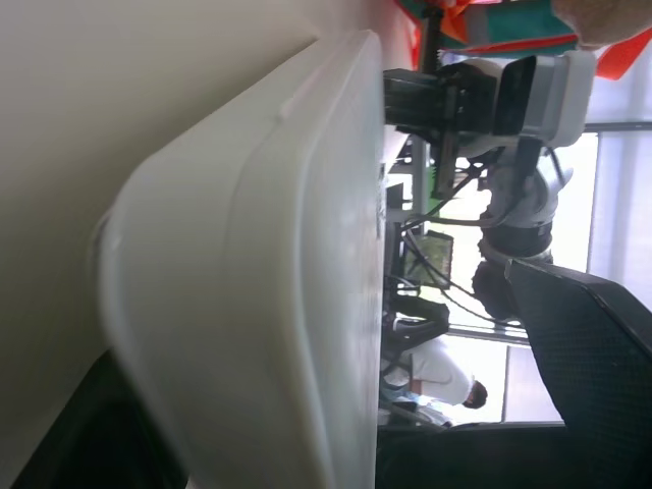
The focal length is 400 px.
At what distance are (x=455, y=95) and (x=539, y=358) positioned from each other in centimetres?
19.8

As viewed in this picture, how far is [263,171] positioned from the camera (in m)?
0.058

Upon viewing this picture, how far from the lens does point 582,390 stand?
71 millimetres

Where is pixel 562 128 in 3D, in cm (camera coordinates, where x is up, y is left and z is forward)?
(6.3, -12.6, 21.2)

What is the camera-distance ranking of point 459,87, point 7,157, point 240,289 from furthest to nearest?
point 459,87, point 7,157, point 240,289

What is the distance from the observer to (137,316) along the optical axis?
0.180ft

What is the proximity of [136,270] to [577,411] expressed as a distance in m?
0.079

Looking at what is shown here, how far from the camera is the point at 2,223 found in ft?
0.252

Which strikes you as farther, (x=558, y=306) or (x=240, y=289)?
(x=558, y=306)

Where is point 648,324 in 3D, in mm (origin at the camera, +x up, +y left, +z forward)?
(-12, -50, 61)

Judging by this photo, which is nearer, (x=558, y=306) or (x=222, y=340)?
(x=222, y=340)

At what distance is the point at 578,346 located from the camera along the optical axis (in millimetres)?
73

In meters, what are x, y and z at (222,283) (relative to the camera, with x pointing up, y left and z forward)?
(-0.005, 0.013, 0.052)

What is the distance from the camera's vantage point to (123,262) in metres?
0.054

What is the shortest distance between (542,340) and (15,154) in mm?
114

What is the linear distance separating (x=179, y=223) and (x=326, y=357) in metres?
0.035

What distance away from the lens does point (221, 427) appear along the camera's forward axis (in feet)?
0.194

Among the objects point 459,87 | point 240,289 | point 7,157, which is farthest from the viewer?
point 459,87

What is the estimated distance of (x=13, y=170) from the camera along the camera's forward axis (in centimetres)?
7.8

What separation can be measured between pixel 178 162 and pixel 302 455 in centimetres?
4.8

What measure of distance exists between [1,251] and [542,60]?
0.233m

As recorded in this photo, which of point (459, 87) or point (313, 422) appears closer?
point (313, 422)

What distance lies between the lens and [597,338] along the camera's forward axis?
0.068m
